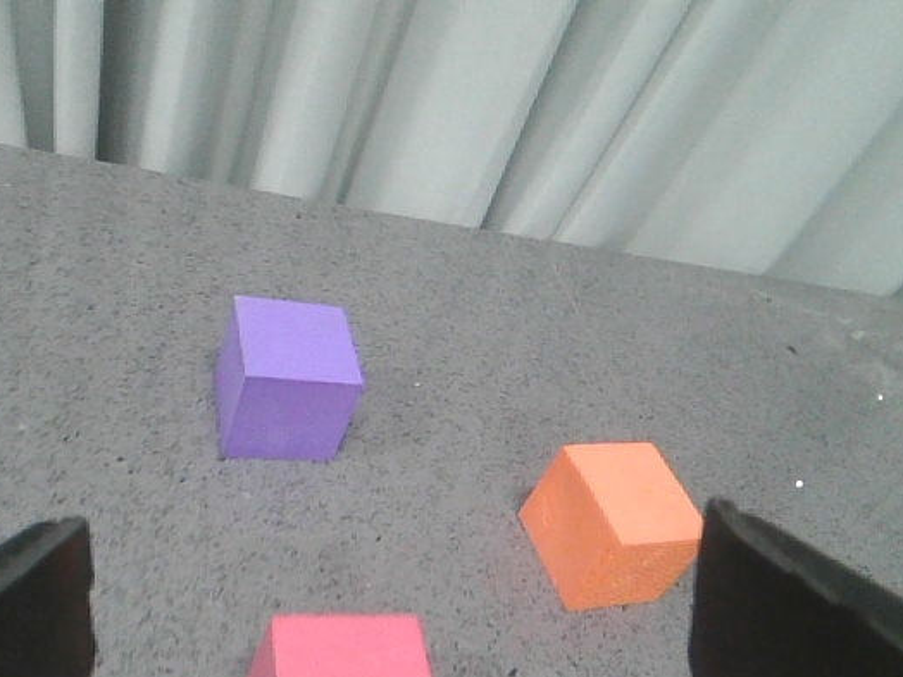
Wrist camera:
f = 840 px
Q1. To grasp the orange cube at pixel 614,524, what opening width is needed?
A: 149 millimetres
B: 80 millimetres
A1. B: 80 millimetres

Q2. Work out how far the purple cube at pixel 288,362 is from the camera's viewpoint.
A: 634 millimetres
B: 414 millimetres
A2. B: 414 millimetres

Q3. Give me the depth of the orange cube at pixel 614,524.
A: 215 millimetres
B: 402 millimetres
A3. B: 402 millimetres

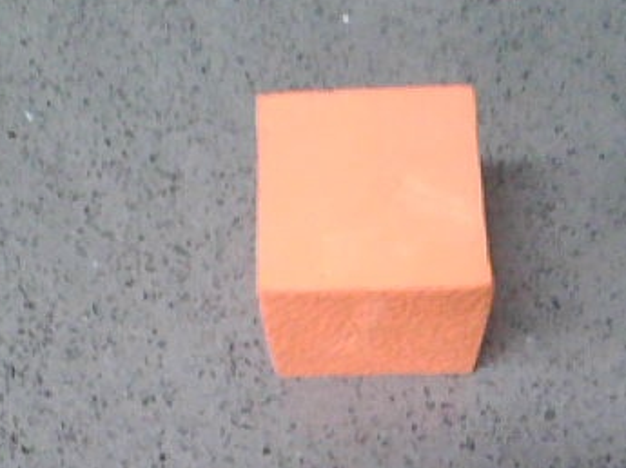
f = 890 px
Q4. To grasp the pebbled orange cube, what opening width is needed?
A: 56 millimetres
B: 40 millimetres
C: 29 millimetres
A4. A: 56 millimetres

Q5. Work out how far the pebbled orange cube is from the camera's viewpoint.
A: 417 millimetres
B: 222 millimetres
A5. B: 222 millimetres

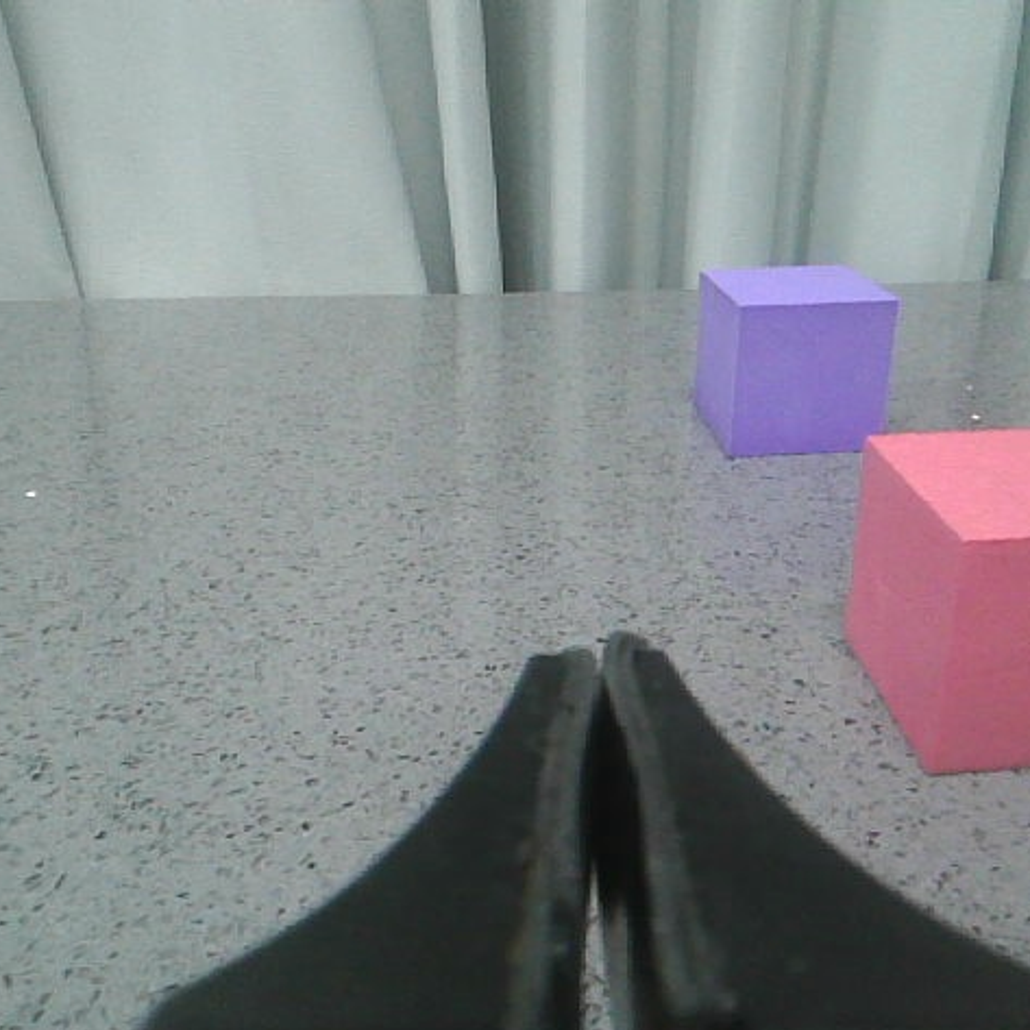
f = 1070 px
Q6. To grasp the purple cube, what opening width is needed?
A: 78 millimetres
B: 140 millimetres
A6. A: 78 millimetres

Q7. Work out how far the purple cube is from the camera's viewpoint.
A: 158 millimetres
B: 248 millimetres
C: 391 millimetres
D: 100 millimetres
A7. C: 391 millimetres

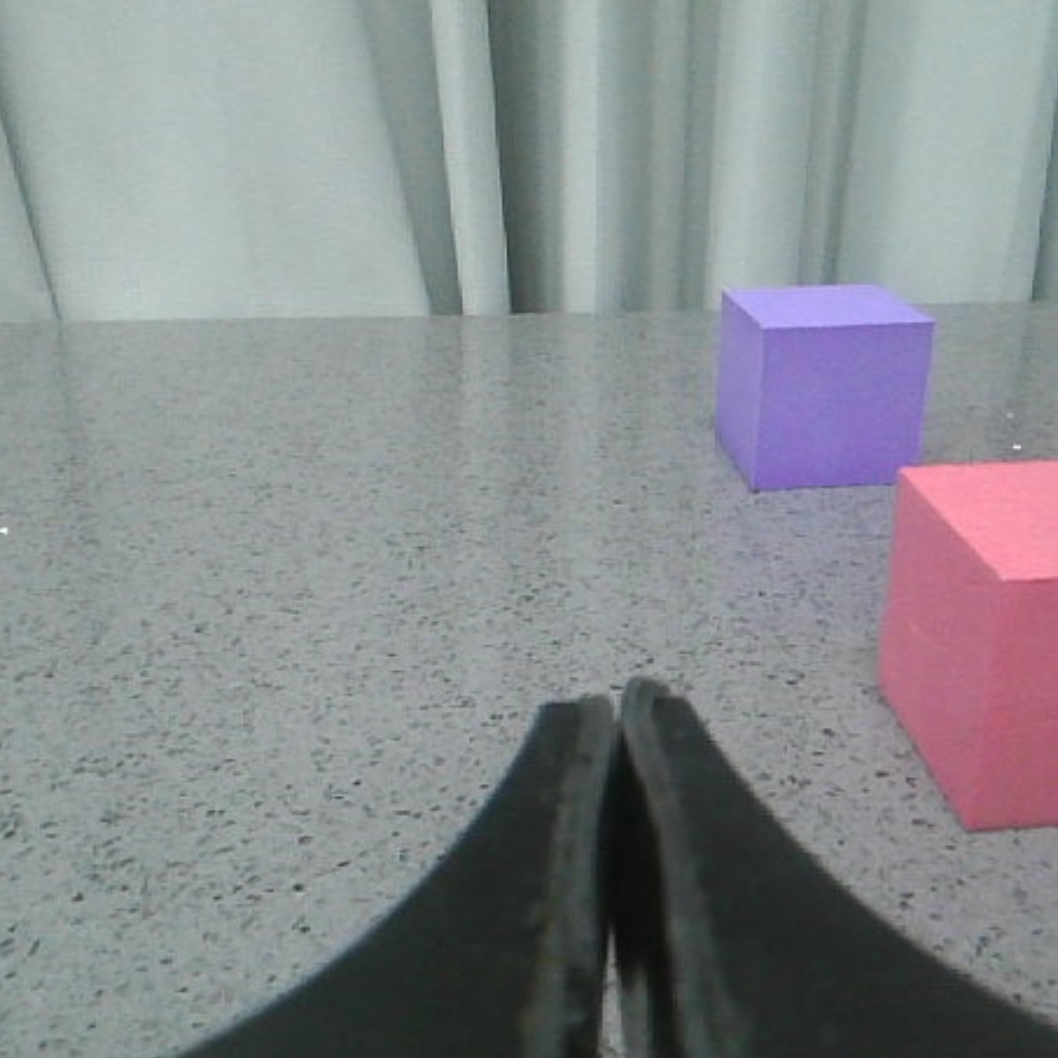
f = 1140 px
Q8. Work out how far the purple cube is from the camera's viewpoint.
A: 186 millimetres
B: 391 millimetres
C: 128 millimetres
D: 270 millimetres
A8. B: 391 millimetres

